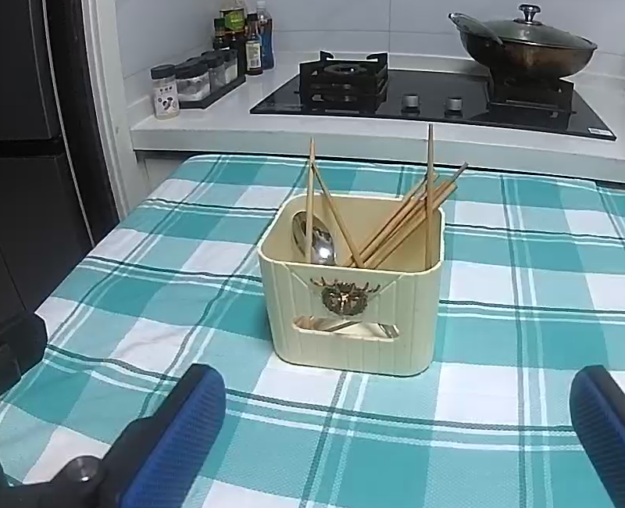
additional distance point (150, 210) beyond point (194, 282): 17.2 centimeters
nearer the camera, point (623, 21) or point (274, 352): Point (274, 352)
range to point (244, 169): 86.2 centimeters
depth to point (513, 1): 109.5 centimeters
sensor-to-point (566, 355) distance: 44.0 centimeters
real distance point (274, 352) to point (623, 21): 127.5 centimeters
